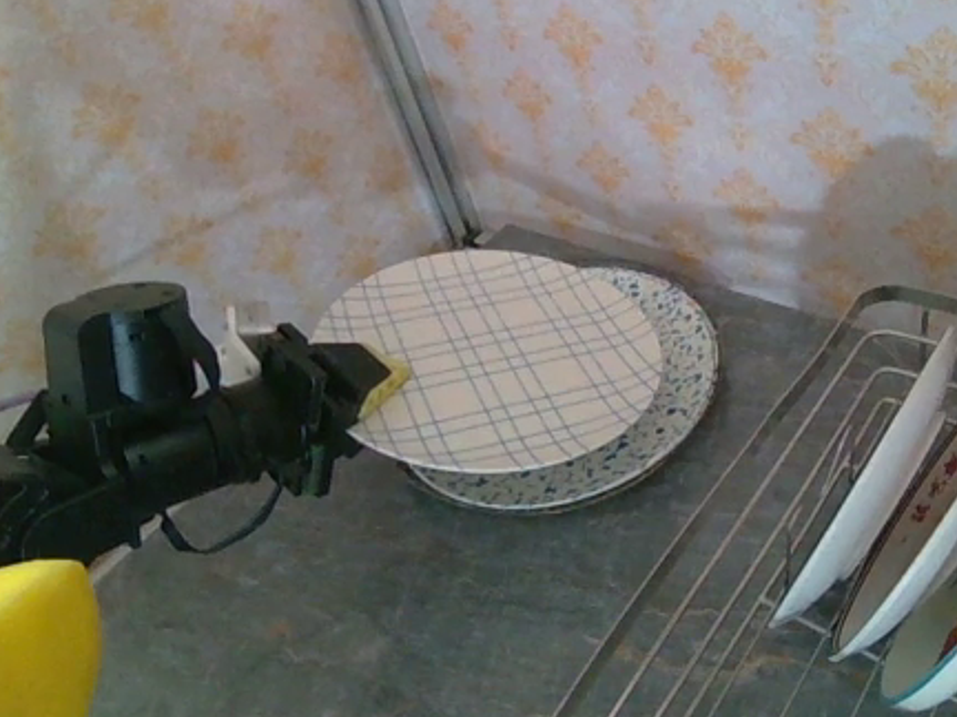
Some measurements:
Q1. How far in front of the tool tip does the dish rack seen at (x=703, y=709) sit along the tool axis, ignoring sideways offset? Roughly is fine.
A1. 25 centimeters along the approach axis.

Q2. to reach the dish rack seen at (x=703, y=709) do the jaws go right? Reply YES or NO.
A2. YES

